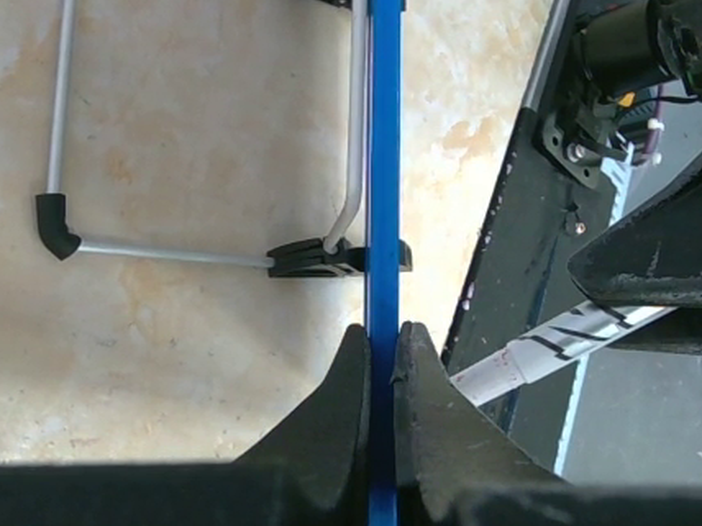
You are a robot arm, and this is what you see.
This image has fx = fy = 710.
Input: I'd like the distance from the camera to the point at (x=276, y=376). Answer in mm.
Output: I'd estimate 339 mm.
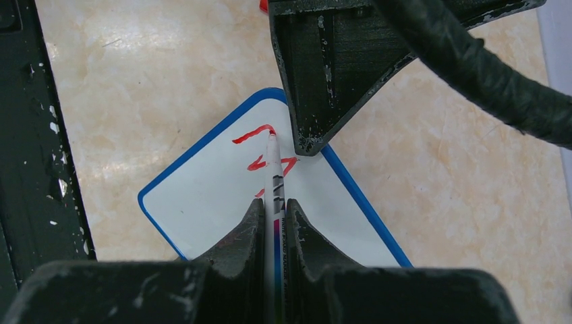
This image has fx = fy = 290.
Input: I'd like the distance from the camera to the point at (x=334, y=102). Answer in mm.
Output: I'd estimate 149 mm.
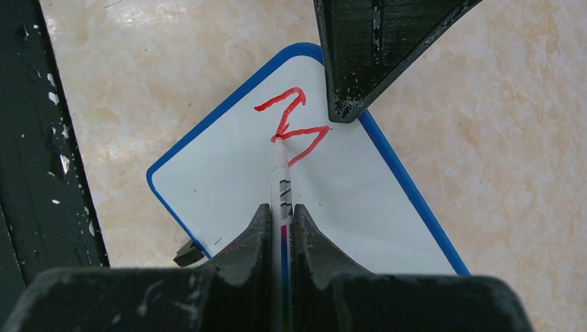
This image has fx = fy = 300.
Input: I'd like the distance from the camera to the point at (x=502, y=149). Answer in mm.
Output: I'd estimate 415 mm.
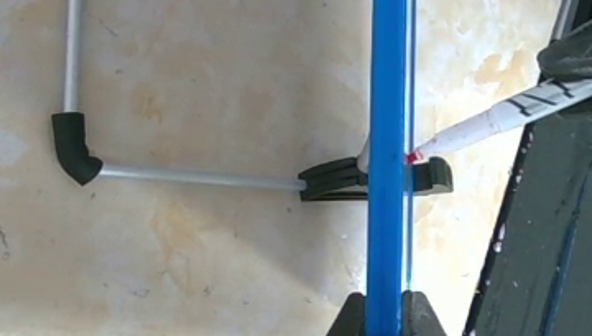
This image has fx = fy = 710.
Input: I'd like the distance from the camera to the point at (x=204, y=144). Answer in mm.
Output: I'd estimate 299 mm.
